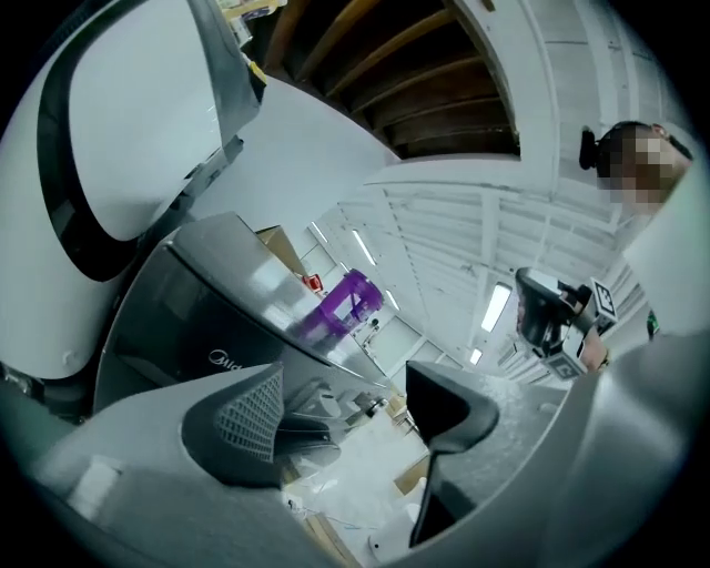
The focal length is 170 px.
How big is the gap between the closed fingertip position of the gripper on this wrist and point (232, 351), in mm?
109

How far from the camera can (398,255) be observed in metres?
3.82

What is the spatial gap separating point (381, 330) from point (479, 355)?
13.567 ft

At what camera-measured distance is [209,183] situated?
2.529ft

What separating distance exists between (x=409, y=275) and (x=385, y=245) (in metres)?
0.98

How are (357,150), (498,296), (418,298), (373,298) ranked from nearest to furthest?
(373,298), (357,150), (498,296), (418,298)

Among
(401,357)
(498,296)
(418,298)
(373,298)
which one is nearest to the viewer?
(373,298)

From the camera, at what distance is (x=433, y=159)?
1.35 metres

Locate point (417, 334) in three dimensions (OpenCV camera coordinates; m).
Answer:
(2.578, 2.090, 6.305)

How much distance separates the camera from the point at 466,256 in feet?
7.24

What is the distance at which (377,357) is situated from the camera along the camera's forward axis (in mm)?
6373

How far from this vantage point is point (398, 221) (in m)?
2.95

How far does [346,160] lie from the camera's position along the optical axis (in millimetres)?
1456

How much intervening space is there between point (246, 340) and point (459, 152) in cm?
198.2

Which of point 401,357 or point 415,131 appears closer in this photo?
point 415,131

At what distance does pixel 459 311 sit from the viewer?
3.33 meters

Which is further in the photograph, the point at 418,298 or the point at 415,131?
the point at 418,298

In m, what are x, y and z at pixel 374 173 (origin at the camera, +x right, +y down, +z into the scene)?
(0.242, -1.245, 1.711)

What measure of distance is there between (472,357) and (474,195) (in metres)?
4.33

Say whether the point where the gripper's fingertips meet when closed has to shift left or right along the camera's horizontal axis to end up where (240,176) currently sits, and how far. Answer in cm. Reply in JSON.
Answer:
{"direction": "left", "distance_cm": 89.2}

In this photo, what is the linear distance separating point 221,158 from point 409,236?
9.780 ft

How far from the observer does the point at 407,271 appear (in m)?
4.02

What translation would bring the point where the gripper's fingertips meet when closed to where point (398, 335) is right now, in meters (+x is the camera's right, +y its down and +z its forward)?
(1.866, 2.141, 6.481)

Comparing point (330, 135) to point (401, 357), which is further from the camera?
point (401, 357)

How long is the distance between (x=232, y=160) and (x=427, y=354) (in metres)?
7.03

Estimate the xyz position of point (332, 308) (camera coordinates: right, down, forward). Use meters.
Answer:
(-0.063, 0.080, 0.496)

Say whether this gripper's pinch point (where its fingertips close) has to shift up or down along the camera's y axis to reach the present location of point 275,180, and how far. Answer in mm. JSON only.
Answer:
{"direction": "up", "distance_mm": 917}
